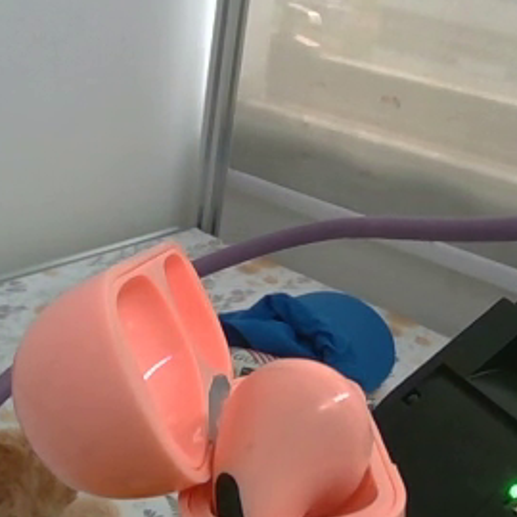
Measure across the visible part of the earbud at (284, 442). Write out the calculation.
Physical size ≈ 1.5 cm
Endpoints: (215, 442), (372, 442)
Apparent size = 372 − 215 = 157 px
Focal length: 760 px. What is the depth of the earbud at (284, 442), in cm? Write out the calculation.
Depth = focal length × physical size ÷ apparent size = 760 × 1.5 ÷ 157 = 7.3 cm
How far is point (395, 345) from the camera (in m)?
0.77
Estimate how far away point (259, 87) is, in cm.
102.7
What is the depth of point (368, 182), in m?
0.98
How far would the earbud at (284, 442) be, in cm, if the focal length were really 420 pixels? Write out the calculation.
Depth = focal length × physical size ÷ apparent size = 420 × 1.5 ÷ 157 = 4.0 cm
